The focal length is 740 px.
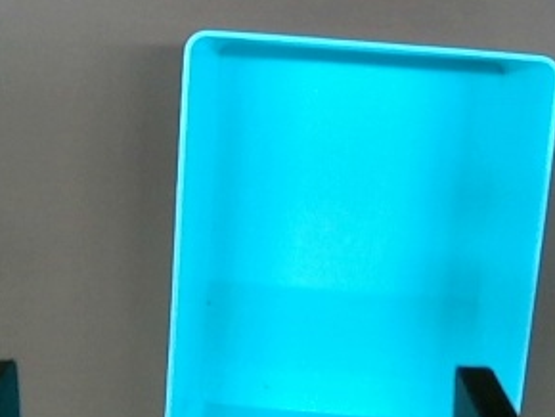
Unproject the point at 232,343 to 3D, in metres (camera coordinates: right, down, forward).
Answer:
(-0.036, 0.108, 0.624)

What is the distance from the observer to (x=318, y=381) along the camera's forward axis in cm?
62.8

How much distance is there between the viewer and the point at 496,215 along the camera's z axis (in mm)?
565

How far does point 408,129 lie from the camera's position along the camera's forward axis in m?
0.574

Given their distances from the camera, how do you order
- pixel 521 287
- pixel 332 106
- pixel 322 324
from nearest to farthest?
1. pixel 521 287
2. pixel 332 106
3. pixel 322 324

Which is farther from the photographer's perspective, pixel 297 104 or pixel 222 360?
pixel 222 360

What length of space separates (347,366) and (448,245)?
12.9cm

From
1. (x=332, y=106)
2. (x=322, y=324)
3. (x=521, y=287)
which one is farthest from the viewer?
(x=322, y=324)

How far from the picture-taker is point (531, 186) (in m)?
0.502

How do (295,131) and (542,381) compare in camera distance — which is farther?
(542,381)

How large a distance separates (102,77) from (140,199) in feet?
0.334

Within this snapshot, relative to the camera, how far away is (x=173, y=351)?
53.1 centimetres

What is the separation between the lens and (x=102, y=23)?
1.851 feet

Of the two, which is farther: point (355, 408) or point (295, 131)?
point (355, 408)

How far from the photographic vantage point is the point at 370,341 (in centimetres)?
61.8

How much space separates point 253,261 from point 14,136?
0.705ft

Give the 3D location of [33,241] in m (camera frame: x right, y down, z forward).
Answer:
(-0.197, 0.026, 0.611)

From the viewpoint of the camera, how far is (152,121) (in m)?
0.582

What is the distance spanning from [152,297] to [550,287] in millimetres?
321

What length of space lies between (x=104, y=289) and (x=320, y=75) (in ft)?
0.812

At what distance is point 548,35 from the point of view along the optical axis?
55.1 centimetres

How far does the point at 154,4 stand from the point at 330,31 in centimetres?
13.7

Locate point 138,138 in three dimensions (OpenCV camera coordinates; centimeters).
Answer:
(-10.9, -5.6, 58.6)
